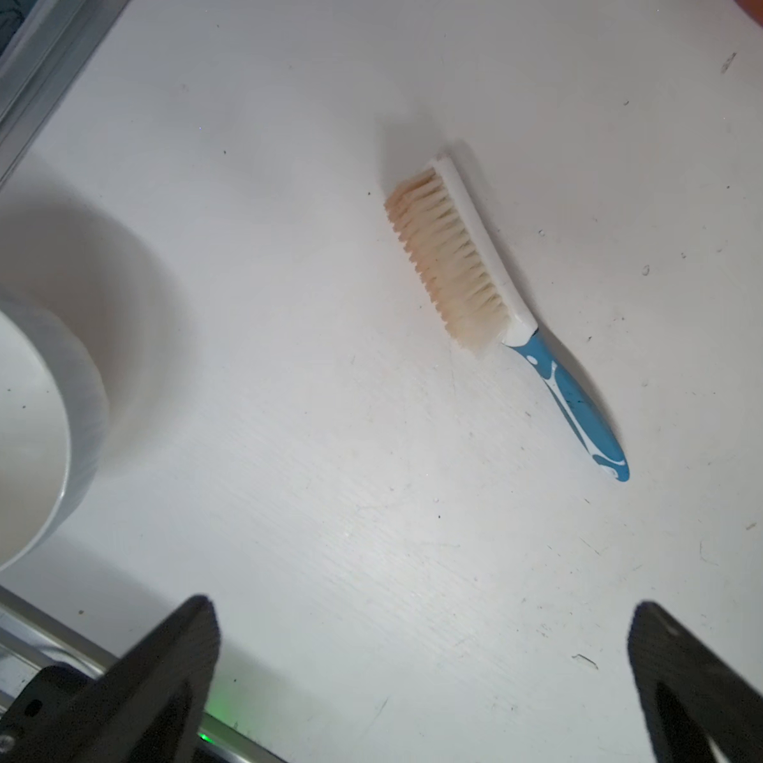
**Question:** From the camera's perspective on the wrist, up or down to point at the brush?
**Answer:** Up.

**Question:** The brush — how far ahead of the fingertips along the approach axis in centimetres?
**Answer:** 14.5 cm.

